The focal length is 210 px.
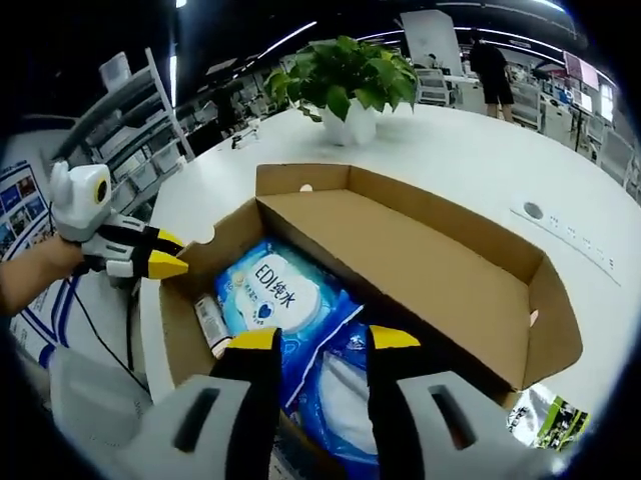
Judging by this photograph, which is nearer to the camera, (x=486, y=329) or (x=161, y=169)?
(x=486, y=329)

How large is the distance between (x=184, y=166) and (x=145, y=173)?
936 millimetres

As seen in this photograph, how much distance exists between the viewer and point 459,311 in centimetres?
9.9

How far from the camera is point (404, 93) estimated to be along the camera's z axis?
0.365 metres

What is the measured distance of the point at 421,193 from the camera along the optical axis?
229mm

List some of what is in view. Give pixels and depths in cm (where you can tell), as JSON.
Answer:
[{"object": "lid", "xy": [421, 259], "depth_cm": 15.3}, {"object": "blue wipes pack", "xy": [286, 301], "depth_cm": 17.4}, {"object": "glossy printed sheet", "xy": [541, 420]}]

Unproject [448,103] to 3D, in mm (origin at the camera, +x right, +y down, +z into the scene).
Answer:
(1737, -1816, 2066)

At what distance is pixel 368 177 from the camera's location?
28.9 cm

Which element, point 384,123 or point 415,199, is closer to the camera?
point 415,199

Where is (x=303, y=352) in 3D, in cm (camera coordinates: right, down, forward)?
(-1.2, 8.3, 13.4)

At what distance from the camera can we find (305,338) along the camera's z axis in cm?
14.4

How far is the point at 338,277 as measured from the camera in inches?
6.15

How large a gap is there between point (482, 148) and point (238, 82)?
22.154ft

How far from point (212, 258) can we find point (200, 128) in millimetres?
2618

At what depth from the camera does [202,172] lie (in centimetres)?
80.6

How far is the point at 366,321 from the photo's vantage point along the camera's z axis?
13.5cm

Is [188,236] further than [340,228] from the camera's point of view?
Yes

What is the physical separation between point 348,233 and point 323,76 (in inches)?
14.84
